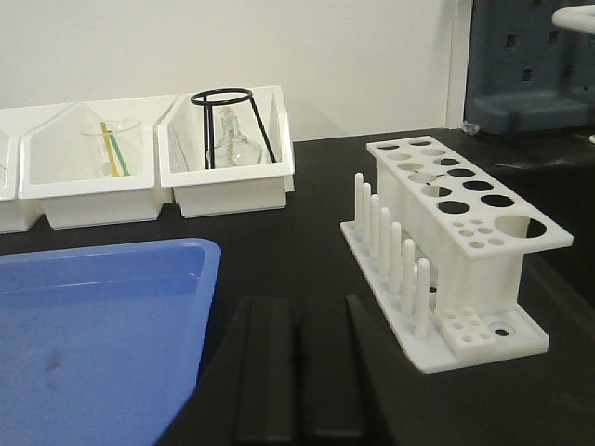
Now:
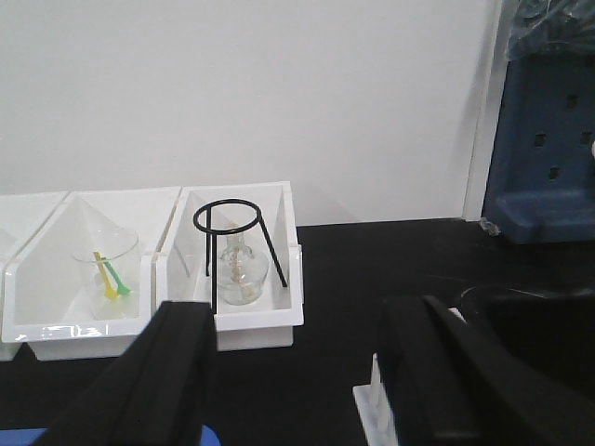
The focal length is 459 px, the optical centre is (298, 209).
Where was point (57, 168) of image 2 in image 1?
[65, 88]
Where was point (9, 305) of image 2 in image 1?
[25, 167]
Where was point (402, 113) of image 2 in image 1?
[382, 22]
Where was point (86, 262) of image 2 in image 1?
[93, 135]
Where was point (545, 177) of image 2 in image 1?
[519, 78]
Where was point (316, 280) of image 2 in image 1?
[308, 170]
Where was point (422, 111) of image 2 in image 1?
[400, 19]
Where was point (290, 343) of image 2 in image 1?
[283, 204]
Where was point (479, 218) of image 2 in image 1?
[461, 125]
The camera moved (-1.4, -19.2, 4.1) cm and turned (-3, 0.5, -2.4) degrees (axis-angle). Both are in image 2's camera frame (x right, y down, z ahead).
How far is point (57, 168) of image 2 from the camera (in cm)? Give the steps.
In image 1: (65, 88)
Lens distortion: small
Corrected for the turn = (65, 88) rotated by (3, -0.5, 2.4) degrees = (62, 51)
Disparity in y = 51 - 168 = -117 px
Pixels from centre = 51 - 209 = -158 px
Depth = (focal length * move down - pixels from centre * move ahead) / disparity = (459 * (-19.2) - (-158) * 4.1) / (-117) = (-8812.8 - (-647.8)) / (-117) = -8165 / (-117) = 69.8 cm
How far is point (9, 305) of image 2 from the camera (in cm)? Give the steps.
In image 1: (25, 167)
Lens distortion: small
Corrected for the turn = (25, 167) rotated by (3, -0.5, 2.4) degrees = (20, 131)
Disparity in y = 131 - 305 = -174 px
Pixels from centre = 131 - 209 = -78 px
Depth = (focal length * move down - pixels from centre * move ahead) / disparity = (459 * (-19.2) - (-78) * 4.1) / (-174) = (-8812.8 - (-319.8)) / (-174) = -8493 / (-174) = 48.8 cm
